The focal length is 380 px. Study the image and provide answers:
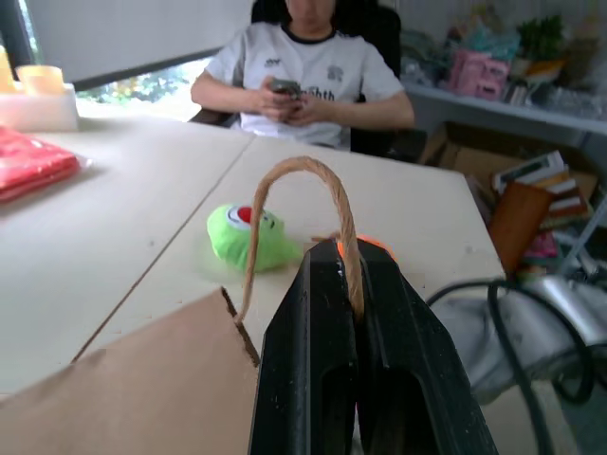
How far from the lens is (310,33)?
97.2 centimetres

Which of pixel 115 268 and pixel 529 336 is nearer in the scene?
pixel 529 336

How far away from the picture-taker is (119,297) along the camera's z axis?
1.127 feet

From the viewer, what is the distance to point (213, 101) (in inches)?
41.00

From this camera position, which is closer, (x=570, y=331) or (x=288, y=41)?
(x=570, y=331)

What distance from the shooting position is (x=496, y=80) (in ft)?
4.27

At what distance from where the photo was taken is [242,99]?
995 millimetres

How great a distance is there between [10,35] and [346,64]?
0.78 meters

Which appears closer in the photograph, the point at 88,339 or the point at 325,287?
the point at 325,287

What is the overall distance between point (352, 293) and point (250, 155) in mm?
605

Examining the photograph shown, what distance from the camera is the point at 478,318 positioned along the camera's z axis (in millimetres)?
227

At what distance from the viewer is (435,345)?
0.06m

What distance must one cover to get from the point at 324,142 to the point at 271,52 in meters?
0.28

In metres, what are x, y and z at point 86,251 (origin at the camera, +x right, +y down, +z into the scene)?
(-0.230, 0.025, 0.392)

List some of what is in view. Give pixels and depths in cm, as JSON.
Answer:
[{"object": "white shirt", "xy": [303, 81], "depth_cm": 99.8}]

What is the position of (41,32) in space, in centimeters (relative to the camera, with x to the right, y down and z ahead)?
(-58.5, -43.6, 82.1)

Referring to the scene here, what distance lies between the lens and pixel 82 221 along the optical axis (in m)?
0.44

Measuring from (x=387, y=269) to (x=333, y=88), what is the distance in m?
1.01
